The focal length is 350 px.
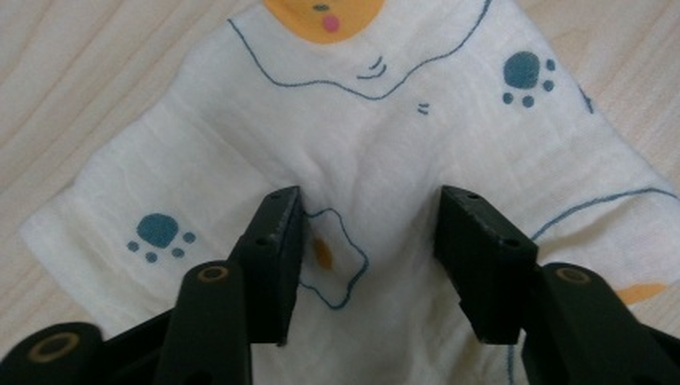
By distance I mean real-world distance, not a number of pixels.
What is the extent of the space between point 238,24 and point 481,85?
0.078 meters

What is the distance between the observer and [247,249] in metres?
0.068

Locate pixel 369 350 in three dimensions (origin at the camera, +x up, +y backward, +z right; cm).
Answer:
(-4.2, -9.3, 0.8)

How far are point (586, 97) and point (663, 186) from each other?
36 mm

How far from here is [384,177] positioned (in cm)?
9.0

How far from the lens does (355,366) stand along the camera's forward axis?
94 millimetres

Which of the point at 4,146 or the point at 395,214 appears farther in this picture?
the point at 4,146

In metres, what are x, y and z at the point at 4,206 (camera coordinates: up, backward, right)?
(-0.004, -0.114, -0.111)

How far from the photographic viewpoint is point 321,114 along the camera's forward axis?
92 mm

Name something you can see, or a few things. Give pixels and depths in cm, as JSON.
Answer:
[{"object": "cloth", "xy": [361, 121], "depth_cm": 9.2}]

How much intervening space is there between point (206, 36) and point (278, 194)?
62mm

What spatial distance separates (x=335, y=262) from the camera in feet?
0.306

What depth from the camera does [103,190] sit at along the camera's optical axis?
0.094 m

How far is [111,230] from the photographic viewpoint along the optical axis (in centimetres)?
9.3

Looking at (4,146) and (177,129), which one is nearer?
(177,129)

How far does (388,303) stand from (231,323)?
5.0 cm

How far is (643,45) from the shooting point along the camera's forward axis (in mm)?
111
